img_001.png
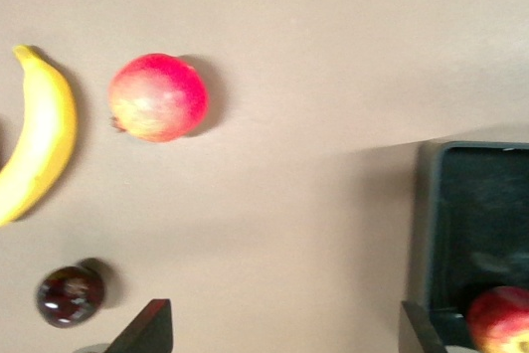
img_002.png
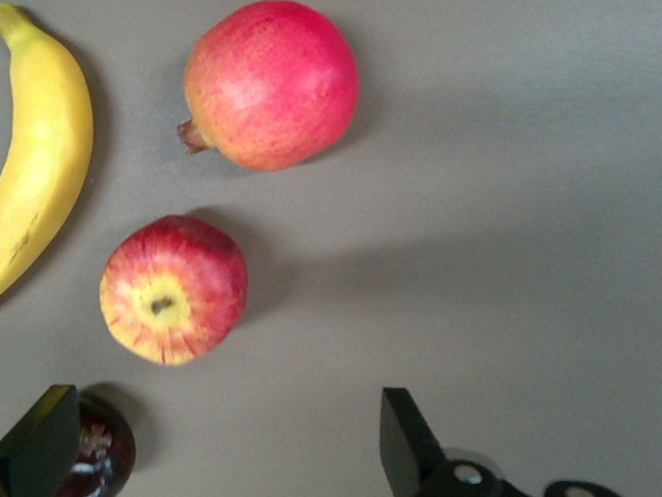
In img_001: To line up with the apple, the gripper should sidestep right.
